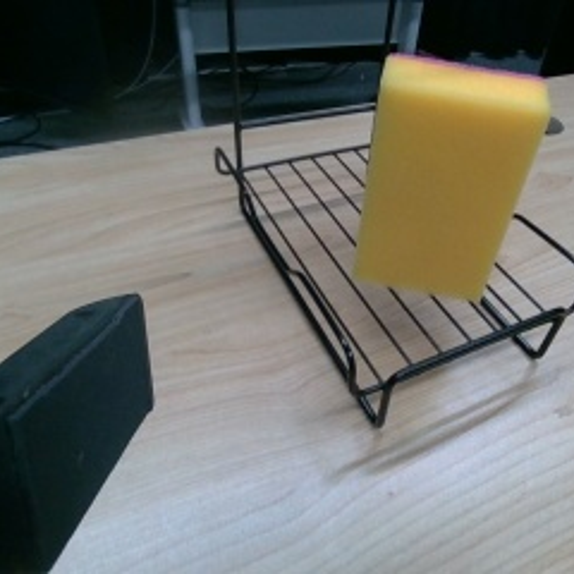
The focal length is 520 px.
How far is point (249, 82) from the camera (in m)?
2.018
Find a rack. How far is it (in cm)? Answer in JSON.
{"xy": [391, 333], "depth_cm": 30.3}
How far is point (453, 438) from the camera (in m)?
0.257
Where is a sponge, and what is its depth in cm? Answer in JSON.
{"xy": [462, 113], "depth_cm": 20.8}
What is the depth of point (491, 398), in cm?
27.6
